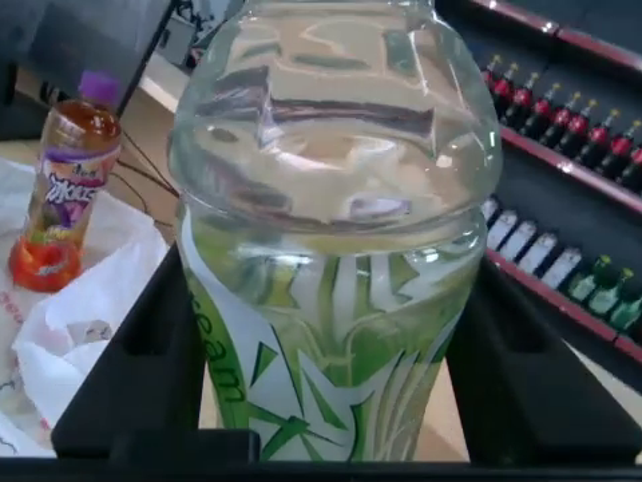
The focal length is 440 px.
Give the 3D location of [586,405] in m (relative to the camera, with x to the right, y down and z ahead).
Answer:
(0.042, 0.026, 0.071)

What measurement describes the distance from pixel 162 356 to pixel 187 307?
0.01m

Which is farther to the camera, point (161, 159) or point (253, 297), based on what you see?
point (161, 159)

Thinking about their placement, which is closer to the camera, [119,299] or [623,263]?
[119,299]

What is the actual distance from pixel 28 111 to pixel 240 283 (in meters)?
0.82

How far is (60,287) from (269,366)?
408 millimetres

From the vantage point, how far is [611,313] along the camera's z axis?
1659mm

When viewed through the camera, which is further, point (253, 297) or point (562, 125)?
point (562, 125)

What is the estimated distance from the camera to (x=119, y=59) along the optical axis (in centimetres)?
58.8

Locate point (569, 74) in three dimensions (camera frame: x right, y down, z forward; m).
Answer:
(1.098, -0.742, 2.004)

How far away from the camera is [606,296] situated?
5.409 ft

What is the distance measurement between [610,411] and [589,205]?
2036 millimetres

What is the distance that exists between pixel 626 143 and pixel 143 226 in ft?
6.29

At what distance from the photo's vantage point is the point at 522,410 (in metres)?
0.07

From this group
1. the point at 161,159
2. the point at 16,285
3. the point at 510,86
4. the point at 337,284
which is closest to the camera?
the point at 337,284

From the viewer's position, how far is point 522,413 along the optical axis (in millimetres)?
71

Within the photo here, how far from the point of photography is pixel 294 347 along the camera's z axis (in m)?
0.08

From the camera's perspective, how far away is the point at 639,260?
1.76 metres

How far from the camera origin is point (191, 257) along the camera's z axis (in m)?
0.09

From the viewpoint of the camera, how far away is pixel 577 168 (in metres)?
1.73

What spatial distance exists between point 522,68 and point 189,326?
2364 mm

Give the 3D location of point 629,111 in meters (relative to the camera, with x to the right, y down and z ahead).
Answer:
(1.285, -0.541, 1.904)

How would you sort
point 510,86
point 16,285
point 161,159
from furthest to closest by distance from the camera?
point 510,86, point 161,159, point 16,285
